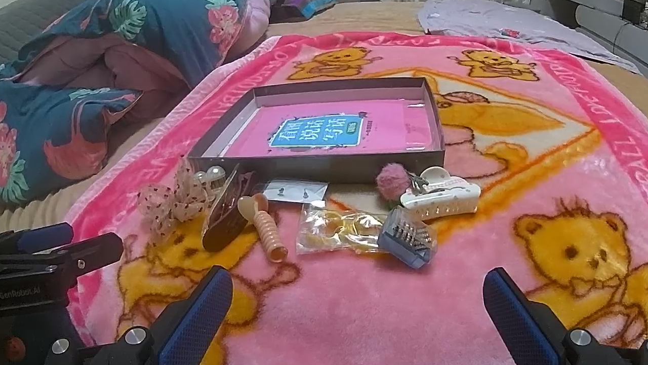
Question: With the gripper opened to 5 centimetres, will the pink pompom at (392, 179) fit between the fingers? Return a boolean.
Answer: true

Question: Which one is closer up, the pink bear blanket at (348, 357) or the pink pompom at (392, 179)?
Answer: the pink bear blanket

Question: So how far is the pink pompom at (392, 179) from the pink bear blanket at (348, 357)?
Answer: about 16.2 centimetres

